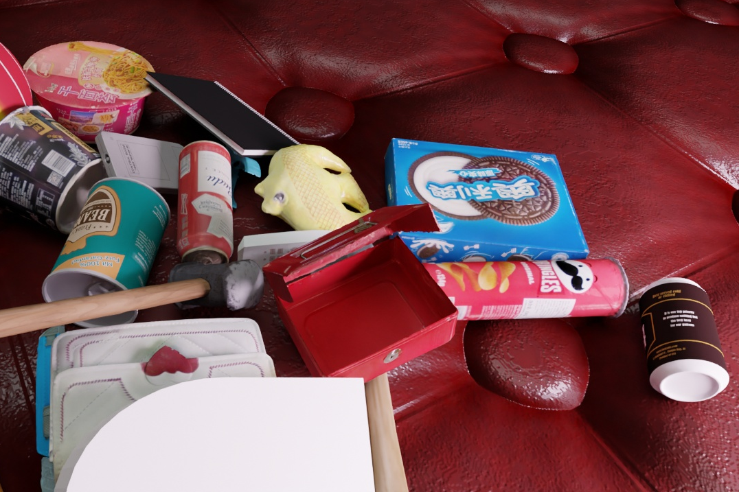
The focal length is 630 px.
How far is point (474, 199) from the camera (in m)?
0.808
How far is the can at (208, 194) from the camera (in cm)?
77.6
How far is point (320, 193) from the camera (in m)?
0.793
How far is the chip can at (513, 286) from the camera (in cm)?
73.1
